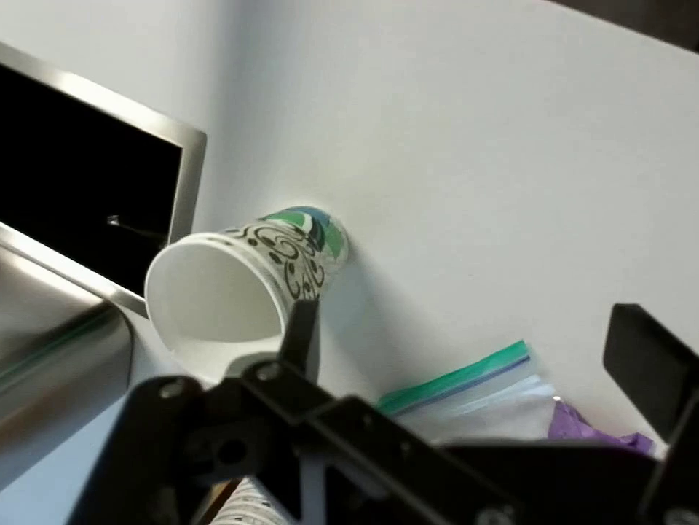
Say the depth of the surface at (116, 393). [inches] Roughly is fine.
20in
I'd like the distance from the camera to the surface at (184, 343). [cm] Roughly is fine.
31cm
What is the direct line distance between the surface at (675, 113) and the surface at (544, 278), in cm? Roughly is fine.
12cm
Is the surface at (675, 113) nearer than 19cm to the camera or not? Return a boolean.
false
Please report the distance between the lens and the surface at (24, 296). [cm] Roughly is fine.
47cm
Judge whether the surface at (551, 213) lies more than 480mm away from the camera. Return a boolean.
false
